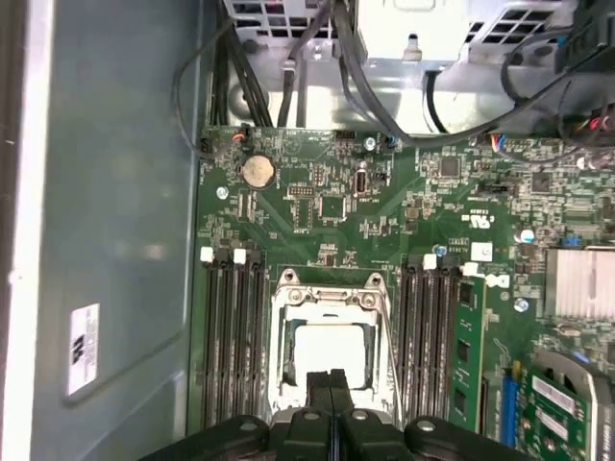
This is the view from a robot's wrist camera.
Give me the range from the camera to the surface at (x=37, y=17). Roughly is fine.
Its depth is about 0.10 metres.

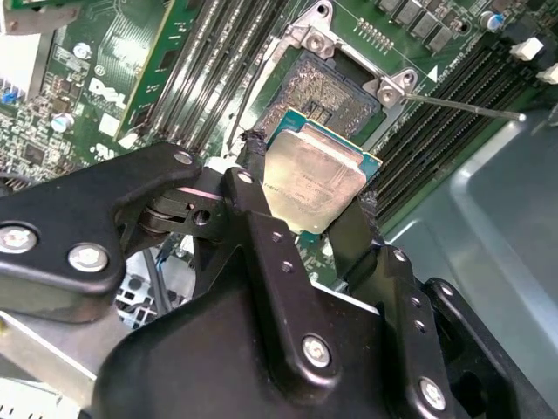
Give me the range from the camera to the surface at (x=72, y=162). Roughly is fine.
Its depth is about 0.22 metres.

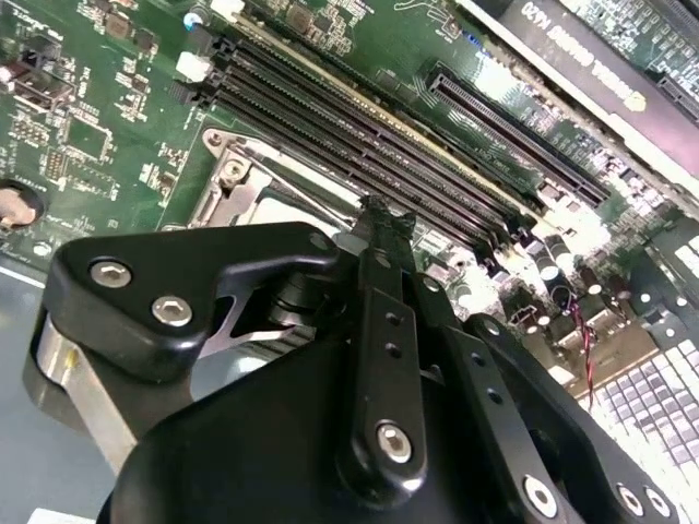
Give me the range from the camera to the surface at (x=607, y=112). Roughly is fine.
Its depth is about 0.09 metres.

